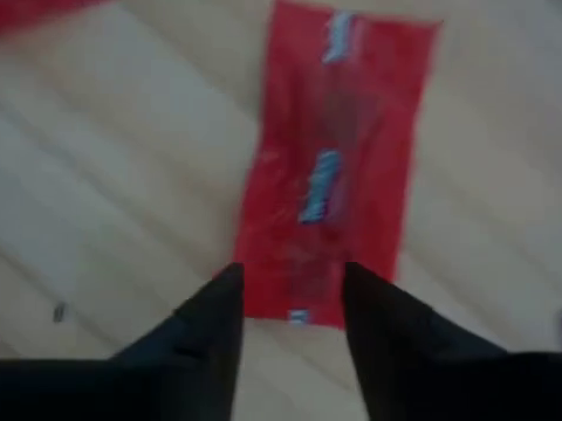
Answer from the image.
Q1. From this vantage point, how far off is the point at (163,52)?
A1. About 0.133 m.

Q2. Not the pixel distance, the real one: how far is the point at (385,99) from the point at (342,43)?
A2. Around 0.024 m.

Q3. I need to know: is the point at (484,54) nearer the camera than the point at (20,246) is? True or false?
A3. False.

